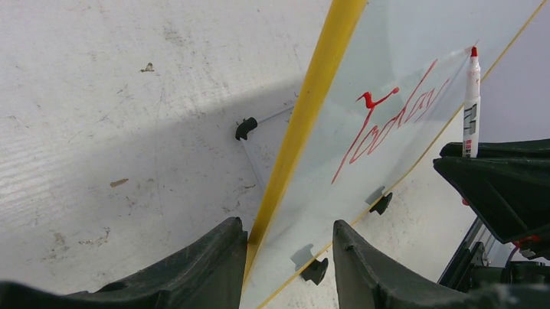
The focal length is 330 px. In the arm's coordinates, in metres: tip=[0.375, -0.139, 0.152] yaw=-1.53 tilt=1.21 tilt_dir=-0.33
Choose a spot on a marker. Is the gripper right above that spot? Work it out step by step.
Marker: at (473, 89)
Spot straight below the gripper: (284, 225)
Gap right in the picture ≈ 0.122 m
Gap up in the picture ≈ 0.093 m
Picture right, in the arm's axes = (cos(yaw), sin(yaw)) = (cos(-1.53), sin(-1.53)) = (0.041, -0.999)
Picture up, in the arm's axes = (-sin(yaw), cos(yaw)) = (0.999, 0.041)
Move = gap right × picture right + gap up × picture up = 0.122 × (0.041, -0.999) + 0.093 × (0.999, 0.041) = (0.098, -0.118) m
Target = tip + move = (0.375, -0.139) + (0.098, -0.118) = (0.473, -0.257) m
Distance to move = √(0.098² + (-0.118)²) = 0.153 m
Lined up (within 0.02 m)? 0.153 ≥ 0.02, so no
